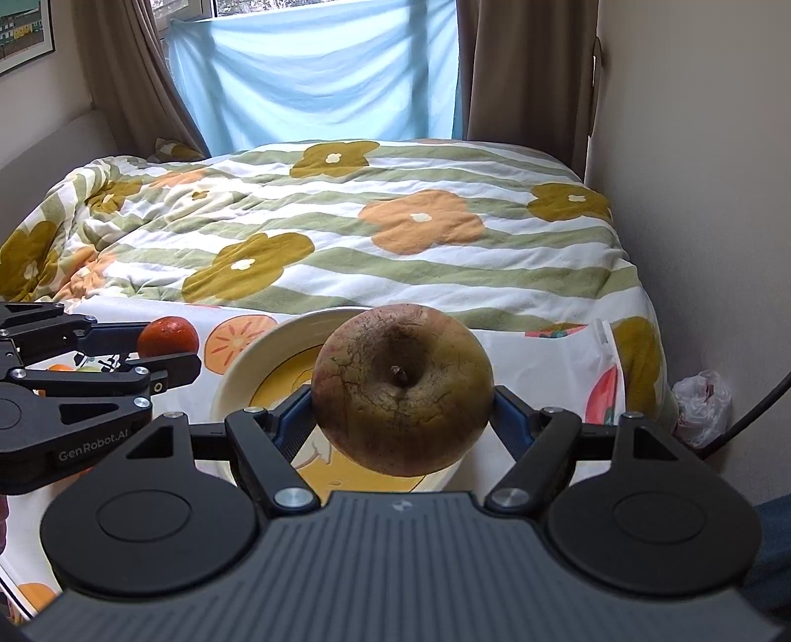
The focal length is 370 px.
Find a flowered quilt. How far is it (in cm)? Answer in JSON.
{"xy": [396, 232], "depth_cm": 78.6}
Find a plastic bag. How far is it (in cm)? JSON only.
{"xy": [702, 403], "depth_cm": 51.2}
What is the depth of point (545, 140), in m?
1.229
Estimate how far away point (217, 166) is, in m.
1.124
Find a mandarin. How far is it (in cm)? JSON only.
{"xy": [168, 337], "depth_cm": 17.0}
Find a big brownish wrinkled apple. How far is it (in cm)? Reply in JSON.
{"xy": [403, 390], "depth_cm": 11.2}
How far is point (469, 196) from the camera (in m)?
0.892
